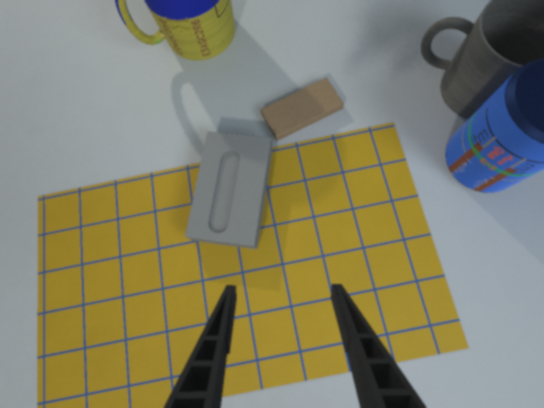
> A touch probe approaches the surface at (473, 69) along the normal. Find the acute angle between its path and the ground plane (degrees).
1 deg.
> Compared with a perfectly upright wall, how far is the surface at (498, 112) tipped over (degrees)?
0 deg.
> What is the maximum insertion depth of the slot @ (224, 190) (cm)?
0.4 cm.
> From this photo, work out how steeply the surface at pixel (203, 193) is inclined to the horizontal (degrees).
0 deg.
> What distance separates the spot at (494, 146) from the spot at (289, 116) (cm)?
18.9 cm.
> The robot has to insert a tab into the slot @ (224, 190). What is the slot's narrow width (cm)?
2.0 cm.
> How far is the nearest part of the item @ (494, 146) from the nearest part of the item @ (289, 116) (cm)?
11.4 cm.
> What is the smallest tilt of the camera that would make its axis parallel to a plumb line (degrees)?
16 deg.
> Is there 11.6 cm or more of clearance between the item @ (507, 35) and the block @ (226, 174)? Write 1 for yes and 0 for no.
1
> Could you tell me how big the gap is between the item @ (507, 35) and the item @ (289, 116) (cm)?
9.2 cm.
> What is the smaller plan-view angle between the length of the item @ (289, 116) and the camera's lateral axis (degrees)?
27 deg.
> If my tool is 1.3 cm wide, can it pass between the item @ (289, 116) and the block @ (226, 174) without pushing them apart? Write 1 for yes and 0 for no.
0
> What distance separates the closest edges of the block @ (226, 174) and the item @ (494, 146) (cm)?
17.8 cm.
